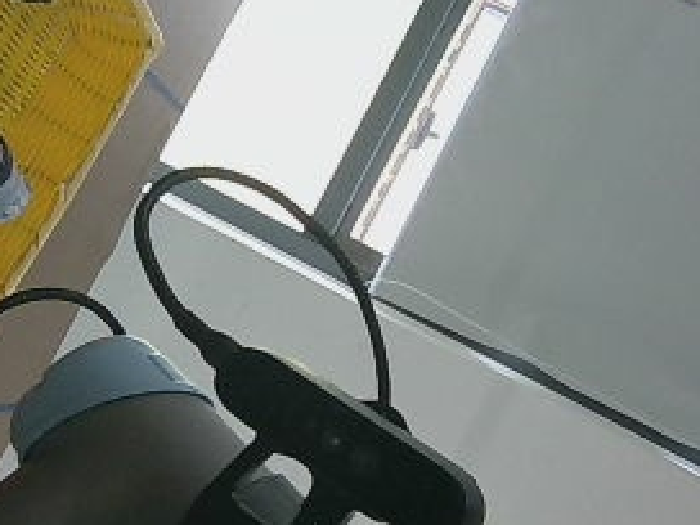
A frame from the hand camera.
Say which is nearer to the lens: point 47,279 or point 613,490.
point 47,279
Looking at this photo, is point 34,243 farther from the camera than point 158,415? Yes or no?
yes
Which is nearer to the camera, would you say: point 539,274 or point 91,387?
point 91,387
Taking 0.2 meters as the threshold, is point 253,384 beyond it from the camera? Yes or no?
yes
